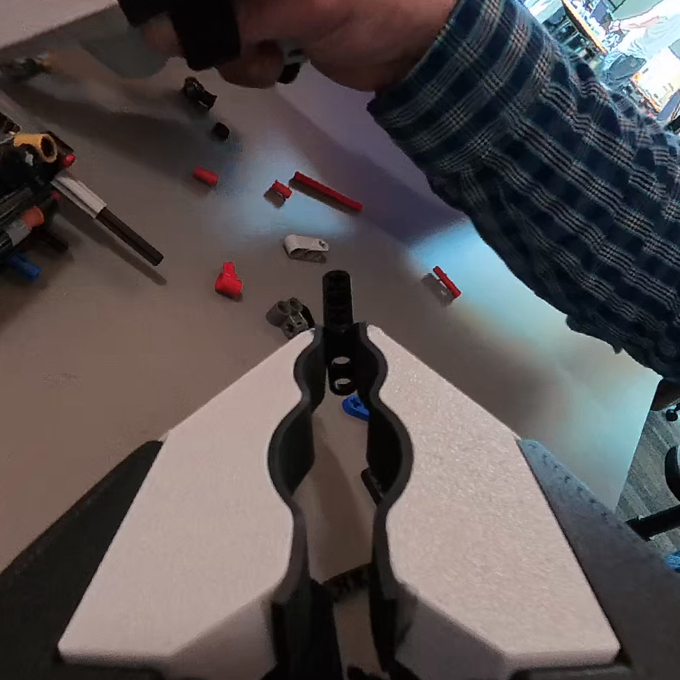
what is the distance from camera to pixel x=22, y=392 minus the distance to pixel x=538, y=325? -28.5 centimeters
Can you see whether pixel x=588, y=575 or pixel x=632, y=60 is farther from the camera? Pixel x=632, y=60
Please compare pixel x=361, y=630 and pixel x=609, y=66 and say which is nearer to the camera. Pixel x=361, y=630
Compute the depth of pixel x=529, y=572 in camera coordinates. 6.9 centimeters
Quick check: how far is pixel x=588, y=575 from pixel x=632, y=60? 462.8 centimeters
